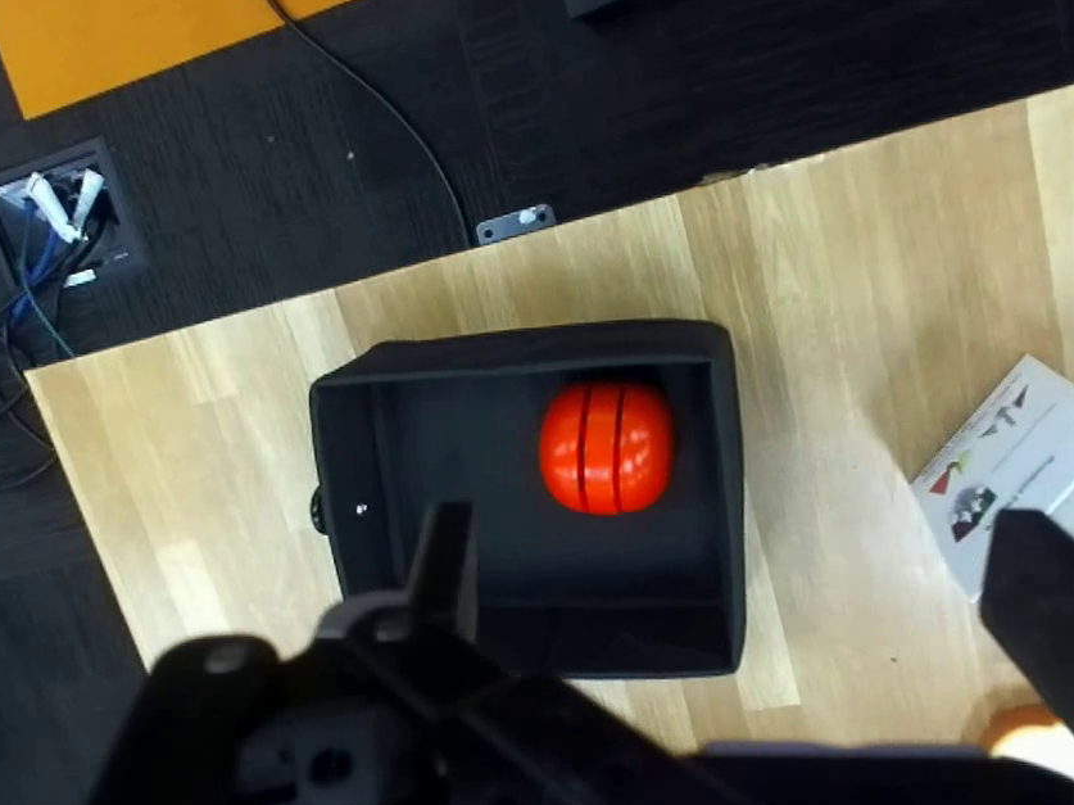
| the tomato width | 2.1 in |
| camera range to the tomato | 14.4 in |
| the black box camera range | 17.4 in |
